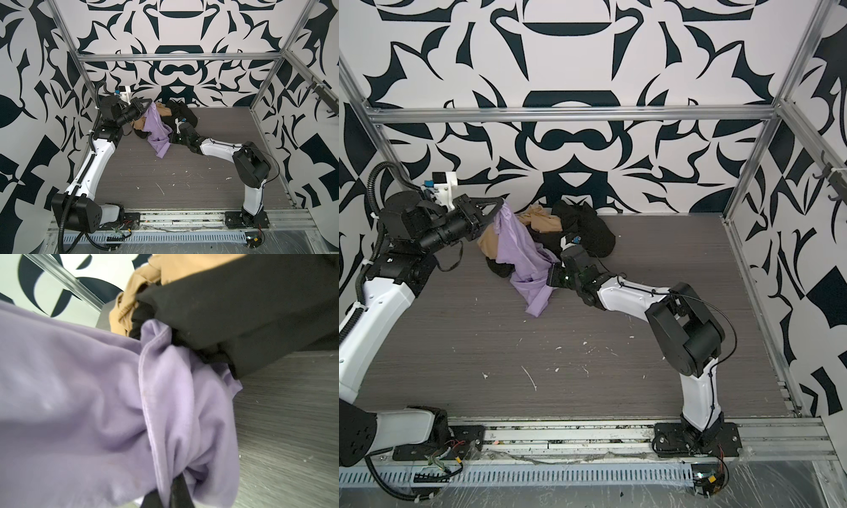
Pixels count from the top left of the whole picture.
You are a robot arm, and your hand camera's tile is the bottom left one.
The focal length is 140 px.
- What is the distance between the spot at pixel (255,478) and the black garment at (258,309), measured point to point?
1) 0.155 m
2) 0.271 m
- 1)
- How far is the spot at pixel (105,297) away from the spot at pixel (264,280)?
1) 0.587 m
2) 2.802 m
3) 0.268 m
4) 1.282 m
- 1)
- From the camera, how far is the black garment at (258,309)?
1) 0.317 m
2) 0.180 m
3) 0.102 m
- 3)
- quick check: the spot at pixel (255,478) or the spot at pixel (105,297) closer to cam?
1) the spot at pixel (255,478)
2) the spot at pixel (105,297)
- 1)
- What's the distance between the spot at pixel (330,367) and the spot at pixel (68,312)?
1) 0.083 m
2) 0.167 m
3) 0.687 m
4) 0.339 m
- 3)
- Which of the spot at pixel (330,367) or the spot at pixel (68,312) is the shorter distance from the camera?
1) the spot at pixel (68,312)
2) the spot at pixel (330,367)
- 2)
